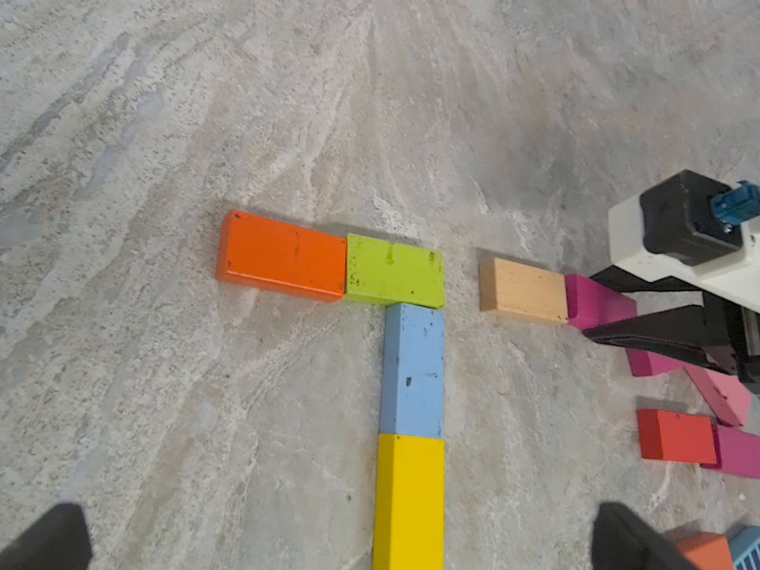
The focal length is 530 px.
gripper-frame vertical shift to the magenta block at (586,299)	104mm down
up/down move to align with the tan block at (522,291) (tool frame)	88mm down
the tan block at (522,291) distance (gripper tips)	245mm
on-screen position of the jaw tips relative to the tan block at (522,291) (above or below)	below
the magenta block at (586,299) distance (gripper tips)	288mm
